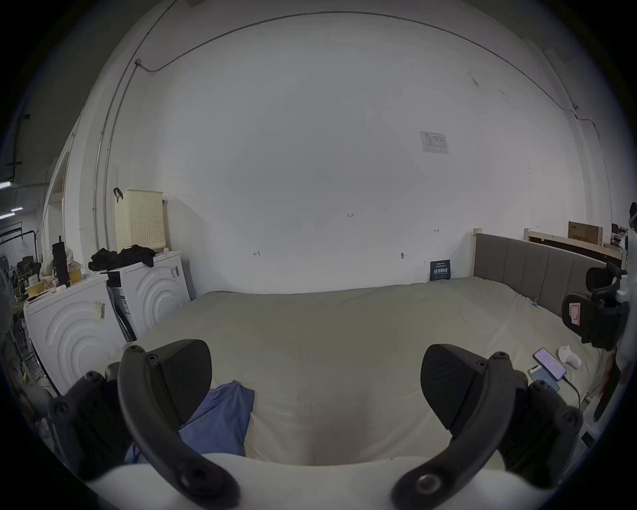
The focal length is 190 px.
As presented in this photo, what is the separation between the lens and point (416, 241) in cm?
115.7

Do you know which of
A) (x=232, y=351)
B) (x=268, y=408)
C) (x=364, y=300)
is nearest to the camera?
(x=268, y=408)

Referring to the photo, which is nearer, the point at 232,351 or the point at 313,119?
the point at 232,351

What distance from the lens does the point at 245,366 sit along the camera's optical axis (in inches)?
20.54

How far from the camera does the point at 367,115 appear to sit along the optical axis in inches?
40.04

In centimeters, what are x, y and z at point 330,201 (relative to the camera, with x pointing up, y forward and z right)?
(34.0, 114.6, 7.6)

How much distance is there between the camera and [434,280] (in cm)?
119.4

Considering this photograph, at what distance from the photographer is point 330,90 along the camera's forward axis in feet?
3.25

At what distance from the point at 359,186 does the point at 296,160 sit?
1.441 ft

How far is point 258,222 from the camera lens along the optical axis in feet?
3.92

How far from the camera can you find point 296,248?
1.21 metres

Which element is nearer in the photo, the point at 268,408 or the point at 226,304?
the point at 268,408

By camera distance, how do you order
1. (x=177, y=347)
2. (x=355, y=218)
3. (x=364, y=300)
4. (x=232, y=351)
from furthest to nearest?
1. (x=355, y=218)
2. (x=364, y=300)
3. (x=232, y=351)
4. (x=177, y=347)

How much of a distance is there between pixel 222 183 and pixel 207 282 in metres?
0.76

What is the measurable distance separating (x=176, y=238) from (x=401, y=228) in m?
1.71

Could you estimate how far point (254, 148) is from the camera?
1.10 m

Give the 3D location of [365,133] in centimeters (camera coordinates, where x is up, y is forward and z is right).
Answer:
(80.8, 104.6, 30.9)

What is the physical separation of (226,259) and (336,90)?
145.8 centimetres

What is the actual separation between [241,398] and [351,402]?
29.3 cm

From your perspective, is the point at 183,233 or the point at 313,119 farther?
the point at 183,233

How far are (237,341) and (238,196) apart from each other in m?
0.94

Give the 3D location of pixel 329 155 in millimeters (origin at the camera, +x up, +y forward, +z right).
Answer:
(638, 1091, 71)

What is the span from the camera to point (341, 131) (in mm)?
1054
